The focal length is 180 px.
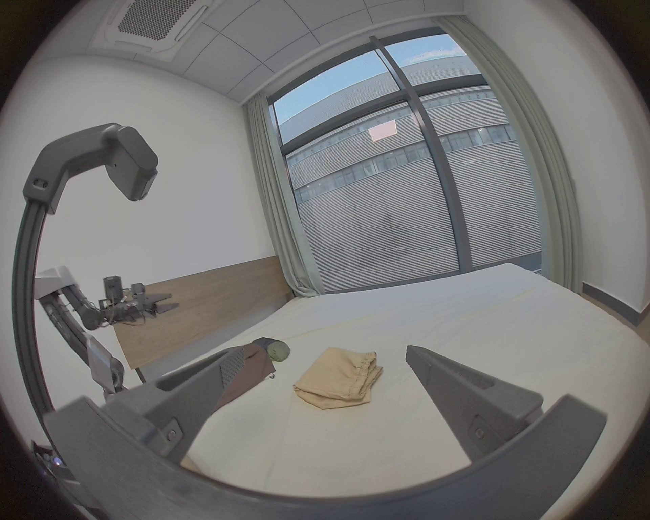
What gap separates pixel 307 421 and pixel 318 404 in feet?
0.196

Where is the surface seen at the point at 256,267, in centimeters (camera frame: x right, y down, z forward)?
(-58.1, 6.1, 145.4)

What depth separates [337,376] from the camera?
1.622 feet

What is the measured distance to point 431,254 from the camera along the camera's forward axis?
4.431 feet

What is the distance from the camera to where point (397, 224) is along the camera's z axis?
56.41 inches

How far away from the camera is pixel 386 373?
1.577 feet

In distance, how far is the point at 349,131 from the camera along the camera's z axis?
4.741ft

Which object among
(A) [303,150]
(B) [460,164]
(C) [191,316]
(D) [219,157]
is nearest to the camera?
(C) [191,316]

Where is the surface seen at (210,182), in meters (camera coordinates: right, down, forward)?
(-0.956, -0.656, 1.247)

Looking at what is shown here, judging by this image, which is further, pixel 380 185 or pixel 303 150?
pixel 303 150

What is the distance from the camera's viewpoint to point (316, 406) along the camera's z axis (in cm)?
42.3

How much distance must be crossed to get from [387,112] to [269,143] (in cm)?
119.6

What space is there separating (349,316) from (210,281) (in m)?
0.947

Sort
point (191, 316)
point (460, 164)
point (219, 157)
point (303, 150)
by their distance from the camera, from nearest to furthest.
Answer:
point (191, 316) → point (460, 164) → point (219, 157) → point (303, 150)

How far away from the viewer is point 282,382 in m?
0.562

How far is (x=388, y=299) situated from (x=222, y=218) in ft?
4.621

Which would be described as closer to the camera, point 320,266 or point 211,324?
point 211,324

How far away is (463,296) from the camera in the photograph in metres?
0.782

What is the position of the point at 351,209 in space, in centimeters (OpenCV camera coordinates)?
(25.2, -47.4, 157.7)

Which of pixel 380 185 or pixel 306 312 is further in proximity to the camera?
pixel 380 185

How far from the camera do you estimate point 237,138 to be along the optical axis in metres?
1.593

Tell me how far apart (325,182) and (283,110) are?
1144 millimetres

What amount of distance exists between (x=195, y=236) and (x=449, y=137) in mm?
2084
